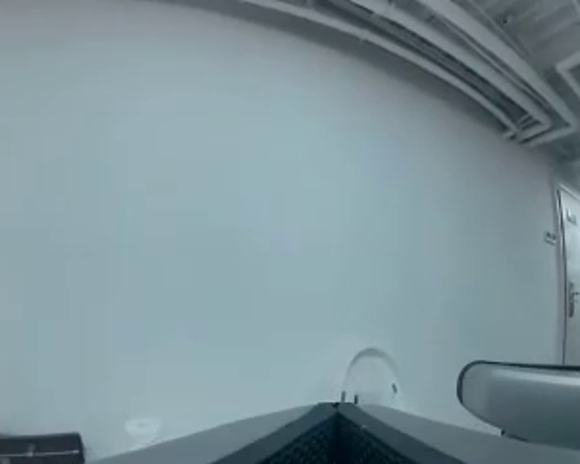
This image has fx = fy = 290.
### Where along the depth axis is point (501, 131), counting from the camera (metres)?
Point (501, 131) lies at roughly 1.87 m from the camera.

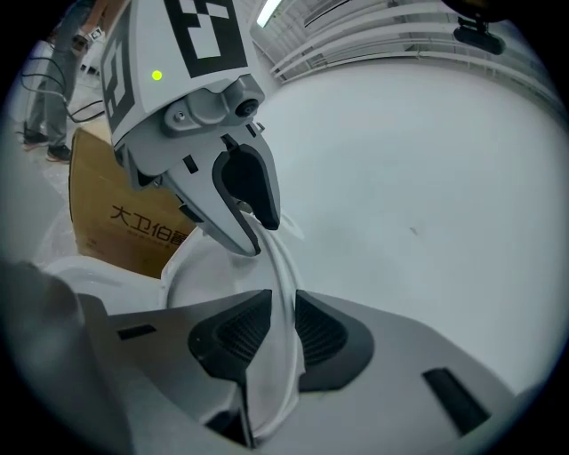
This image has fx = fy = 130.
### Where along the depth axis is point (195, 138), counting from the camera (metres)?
Point (195, 138) lies at roughly 0.07 m from the camera.

